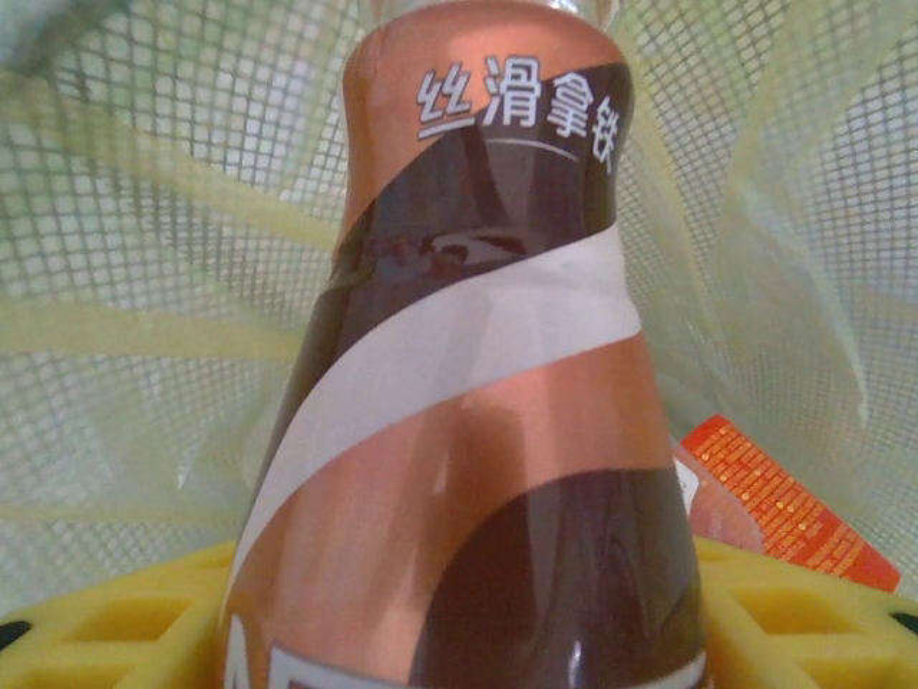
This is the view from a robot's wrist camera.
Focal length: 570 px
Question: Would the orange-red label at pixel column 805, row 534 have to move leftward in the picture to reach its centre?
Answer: yes

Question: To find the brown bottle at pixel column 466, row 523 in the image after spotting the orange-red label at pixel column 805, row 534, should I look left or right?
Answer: left

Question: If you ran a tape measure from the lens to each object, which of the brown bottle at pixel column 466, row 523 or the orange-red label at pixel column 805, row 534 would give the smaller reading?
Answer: the brown bottle

